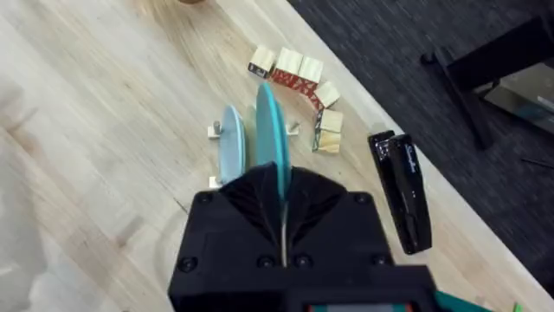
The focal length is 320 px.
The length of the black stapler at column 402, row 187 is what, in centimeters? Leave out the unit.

17.5

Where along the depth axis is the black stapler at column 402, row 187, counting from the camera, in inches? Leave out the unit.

17.5

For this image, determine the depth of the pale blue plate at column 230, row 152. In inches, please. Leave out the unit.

14.8

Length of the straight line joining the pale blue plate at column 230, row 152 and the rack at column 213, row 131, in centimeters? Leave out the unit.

6.6

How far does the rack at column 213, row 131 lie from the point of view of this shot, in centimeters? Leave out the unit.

42.6

